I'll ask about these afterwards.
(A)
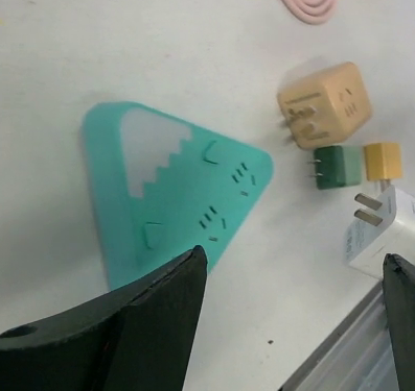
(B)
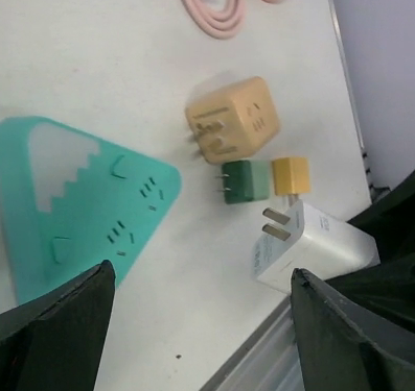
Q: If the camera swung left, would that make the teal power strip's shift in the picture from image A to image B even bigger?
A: no
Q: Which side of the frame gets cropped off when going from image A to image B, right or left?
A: left
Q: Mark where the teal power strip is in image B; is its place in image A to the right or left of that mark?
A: right
